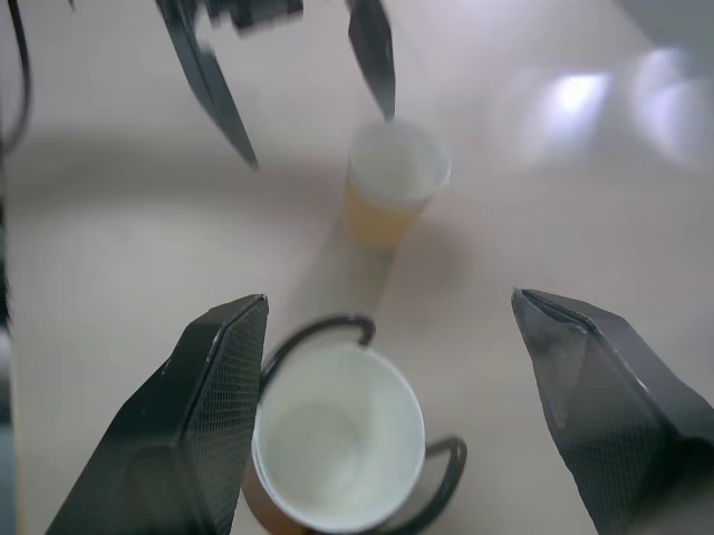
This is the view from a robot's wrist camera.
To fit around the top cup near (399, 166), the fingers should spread 2.6 in.
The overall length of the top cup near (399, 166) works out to 3.9 in.
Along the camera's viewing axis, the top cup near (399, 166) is 12.5 in out.
